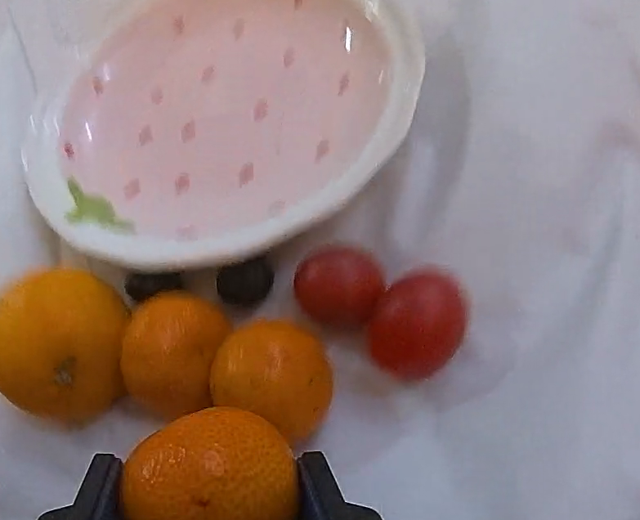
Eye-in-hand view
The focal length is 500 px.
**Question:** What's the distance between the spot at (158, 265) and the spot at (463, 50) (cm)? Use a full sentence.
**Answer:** A straight line from the spot at (158, 265) to the spot at (463, 50) would be 16.3 cm long.

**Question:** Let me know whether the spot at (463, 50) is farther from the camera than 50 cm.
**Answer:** no

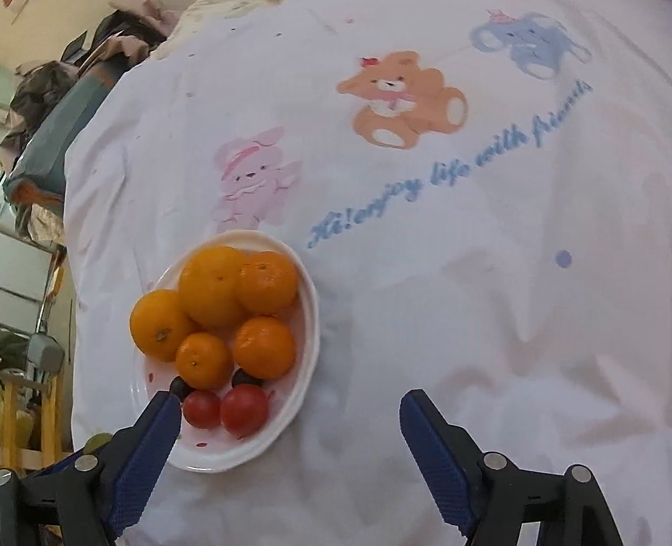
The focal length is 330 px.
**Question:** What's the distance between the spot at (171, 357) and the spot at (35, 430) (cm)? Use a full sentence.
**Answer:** A straight line from the spot at (171, 357) to the spot at (35, 430) would be 184.1 cm long.

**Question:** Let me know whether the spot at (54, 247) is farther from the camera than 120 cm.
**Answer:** yes

